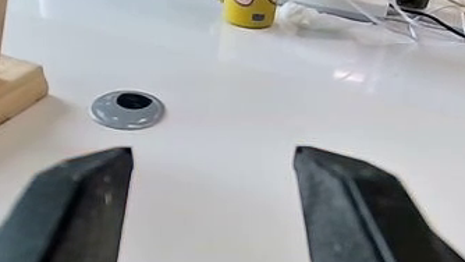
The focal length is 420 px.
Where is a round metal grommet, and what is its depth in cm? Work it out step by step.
Location: (121, 110)
Opposite edges: (91, 110), (164, 110)
Apparent span = 164 − 91 = 73 px
Real span ≈ 5.8 cm
Depth = focal length × real span ÷ apparent span = 420 × 5.8 ÷ 73 = 33.4 cm
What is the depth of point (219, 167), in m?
0.29
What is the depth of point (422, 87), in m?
0.44
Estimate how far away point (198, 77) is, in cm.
40.9
